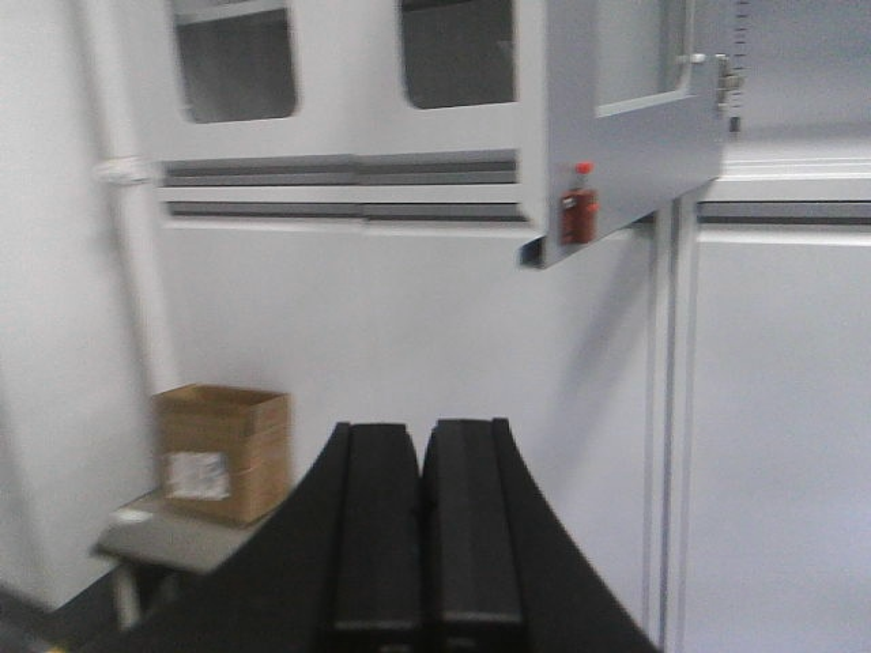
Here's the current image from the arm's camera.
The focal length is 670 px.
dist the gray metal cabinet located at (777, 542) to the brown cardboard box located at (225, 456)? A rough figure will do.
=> 81 cm
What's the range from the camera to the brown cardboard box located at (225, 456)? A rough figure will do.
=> 110 cm
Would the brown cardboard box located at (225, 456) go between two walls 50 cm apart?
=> yes
